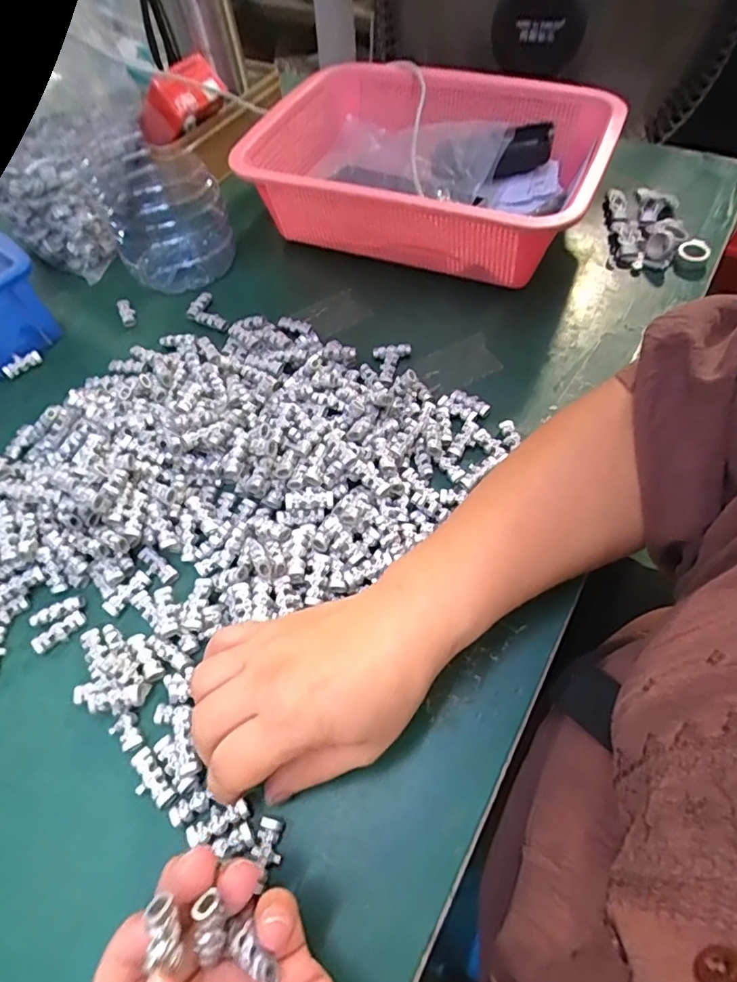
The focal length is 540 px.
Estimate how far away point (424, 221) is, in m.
0.449
